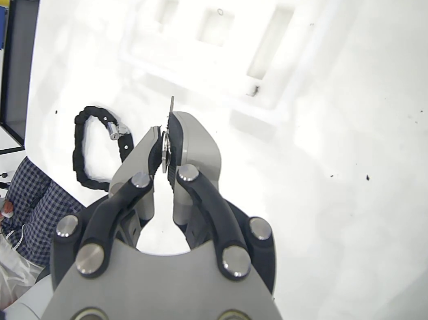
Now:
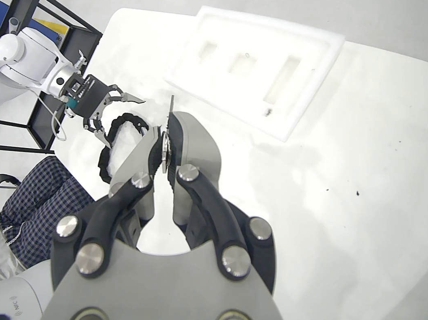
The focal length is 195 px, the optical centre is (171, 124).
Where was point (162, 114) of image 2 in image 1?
[129, 101]
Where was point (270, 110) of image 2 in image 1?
[258, 87]
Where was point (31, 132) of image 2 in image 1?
[6, 129]
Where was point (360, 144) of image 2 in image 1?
[372, 118]
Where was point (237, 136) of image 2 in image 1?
[220, 120]
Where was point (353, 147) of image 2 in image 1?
[363, 122]
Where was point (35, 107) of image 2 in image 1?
[1, 101]
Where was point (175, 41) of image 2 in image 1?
[126, 3]
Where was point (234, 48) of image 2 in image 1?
[202, 4]
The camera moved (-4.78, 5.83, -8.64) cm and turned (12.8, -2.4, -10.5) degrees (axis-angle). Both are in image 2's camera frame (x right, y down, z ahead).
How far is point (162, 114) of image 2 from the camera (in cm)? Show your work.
In image 1: (129, 101)
Lens distortion: small
Without the rotation = (129, 101) rotated by (-12.8, 2.4, 10.5) degrees = (139, 138)
Shift in y = 138 - 114 = 24 px
Pixels from centre = 138 - 124 = 14 px
Depth = (focal length * move down - pixels from centre * move ahead) / shift = (195 * 5.83 - 14 * (-8.64)) / 24 = (1136.85 - (-120.96)) / 24 = 1257.81 / 24 = 52.4 cm
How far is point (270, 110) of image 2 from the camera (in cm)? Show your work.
In image 1: (258, 87)
Lens distortion: small
Without the rotation = (258, 87) rotated by (-12.8, 2.4, 10.5) degrees = (269, 148)
Shift in y = 148 - 110 = 38 px
Pixels from centre = 148 - 124 = 24 px
Depth = (focal length * move down - pixels from centre * move ahead) / shift = (195 * 5.83 - 24 * (-8.64)) / 38 = (1136.85 - (-207.36)) / 38 = 1344.21 / 38 = 35.4 cm
